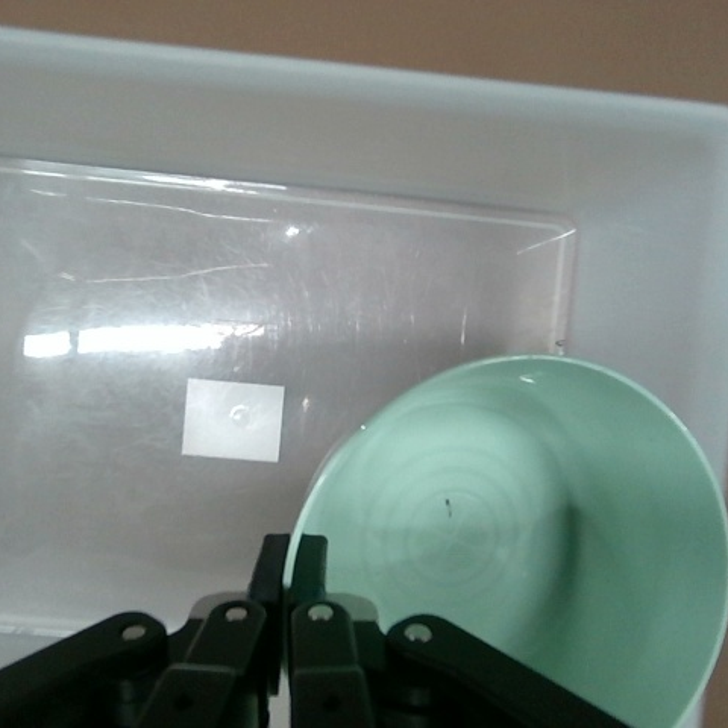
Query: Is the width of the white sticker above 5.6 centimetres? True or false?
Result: false
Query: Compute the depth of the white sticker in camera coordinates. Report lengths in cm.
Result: ~27.4 centimetres
